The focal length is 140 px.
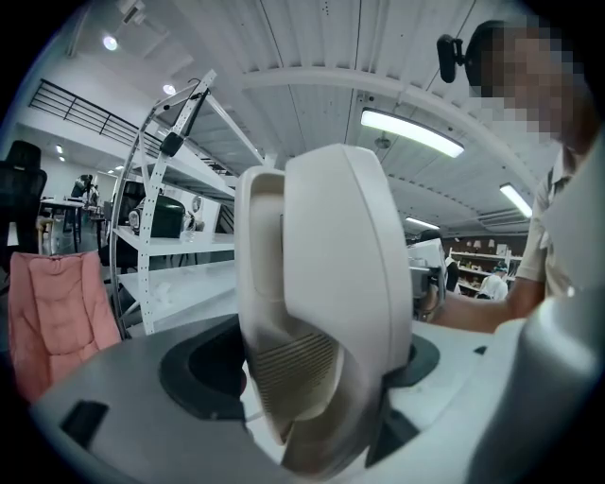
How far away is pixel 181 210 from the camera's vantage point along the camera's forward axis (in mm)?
746

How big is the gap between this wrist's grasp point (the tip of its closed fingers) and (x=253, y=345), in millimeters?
54

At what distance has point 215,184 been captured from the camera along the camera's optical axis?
2.575ft

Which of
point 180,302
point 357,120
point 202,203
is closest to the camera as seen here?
point 180,302

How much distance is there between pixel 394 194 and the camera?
3.34 meters

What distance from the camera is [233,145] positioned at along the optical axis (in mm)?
997

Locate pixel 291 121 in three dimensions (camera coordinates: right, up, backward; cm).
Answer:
(-19.3, 186.1, -180.5)

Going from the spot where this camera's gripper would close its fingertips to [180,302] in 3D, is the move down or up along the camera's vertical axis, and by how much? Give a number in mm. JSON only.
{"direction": "down", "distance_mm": 327}

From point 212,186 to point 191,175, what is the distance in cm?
18.5

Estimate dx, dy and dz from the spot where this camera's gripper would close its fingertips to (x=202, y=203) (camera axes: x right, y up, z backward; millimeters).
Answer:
(-3153, 1234, -3680)

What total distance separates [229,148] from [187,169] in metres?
0.71

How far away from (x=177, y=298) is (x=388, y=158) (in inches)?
129.44

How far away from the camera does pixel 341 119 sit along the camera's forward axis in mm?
1566

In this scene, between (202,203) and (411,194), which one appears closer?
(411,194)

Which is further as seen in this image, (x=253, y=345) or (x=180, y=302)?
(x=180, y=302)

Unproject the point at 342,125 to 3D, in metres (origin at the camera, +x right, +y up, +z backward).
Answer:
(0.553, 1.676, -1.667)

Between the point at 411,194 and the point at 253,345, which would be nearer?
the point at 253,345

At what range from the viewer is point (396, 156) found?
6.459ft

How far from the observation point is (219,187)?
83.5cm

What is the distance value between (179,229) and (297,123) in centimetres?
218.3

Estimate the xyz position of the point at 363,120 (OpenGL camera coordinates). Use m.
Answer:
(0.612, 1.253, -1.138)

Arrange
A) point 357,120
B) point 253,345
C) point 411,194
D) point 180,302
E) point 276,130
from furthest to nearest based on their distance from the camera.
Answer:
point 411,194
point 276,130
point 357,120
point 180,302
point 253,345

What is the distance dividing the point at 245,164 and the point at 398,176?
2.93 m

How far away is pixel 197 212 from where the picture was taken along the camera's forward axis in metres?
3.74

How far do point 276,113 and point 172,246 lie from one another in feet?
7.32

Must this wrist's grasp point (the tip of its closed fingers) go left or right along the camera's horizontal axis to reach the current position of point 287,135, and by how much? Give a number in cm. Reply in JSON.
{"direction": "left", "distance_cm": 29.8}

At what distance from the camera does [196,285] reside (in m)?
0.98
